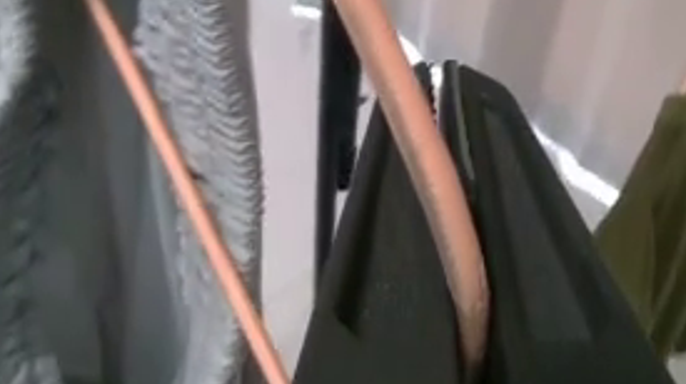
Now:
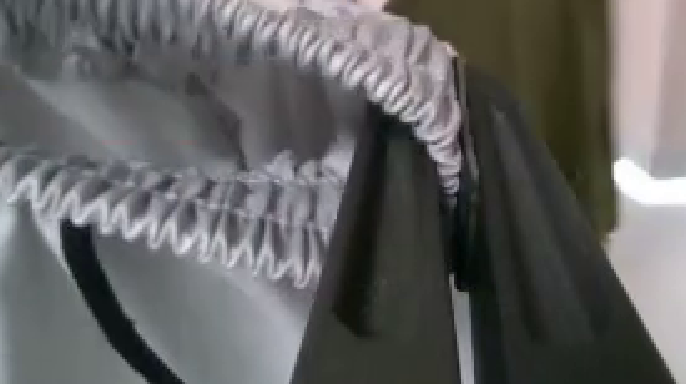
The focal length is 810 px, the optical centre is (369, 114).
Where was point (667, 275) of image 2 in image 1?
out of view
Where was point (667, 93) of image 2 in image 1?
out of view
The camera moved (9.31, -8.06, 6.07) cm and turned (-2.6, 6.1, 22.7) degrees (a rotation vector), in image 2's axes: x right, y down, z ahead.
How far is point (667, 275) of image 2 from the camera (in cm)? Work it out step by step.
Same point in image 1: out of view, so can't triangulate
Depth by eye ≈ 135.1 cm
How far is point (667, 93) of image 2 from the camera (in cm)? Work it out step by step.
Same point in image 1: out of view, so can't triangulate
Depth by eye ≈ 127.3 cm
